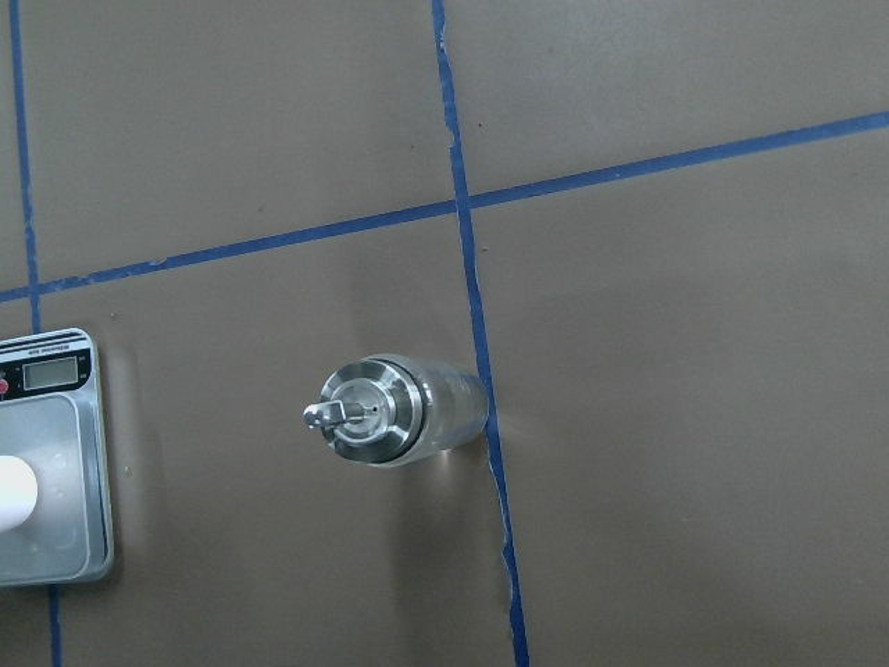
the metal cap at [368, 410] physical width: 0.052m
